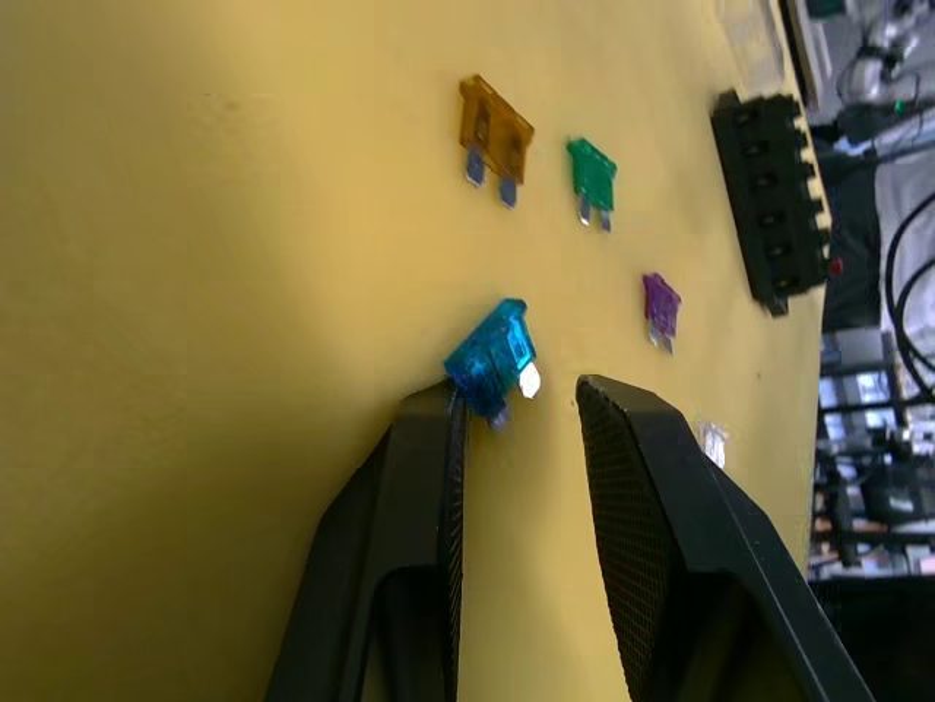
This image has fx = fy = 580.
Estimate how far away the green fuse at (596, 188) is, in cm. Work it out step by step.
Real size ≈ 2.1 cm
Edge pixels: (589, 142), (602, 226)
Size in pixels = √((602 − 589)² + (226 − 142)²) = 85 px
Distance from the camera = focal length × real size ÷ size in pixels = 580 × 2.1 ÷ 85 = 14.3 cm
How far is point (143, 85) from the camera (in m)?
0.067
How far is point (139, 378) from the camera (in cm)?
6.2
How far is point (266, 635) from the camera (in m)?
0.068
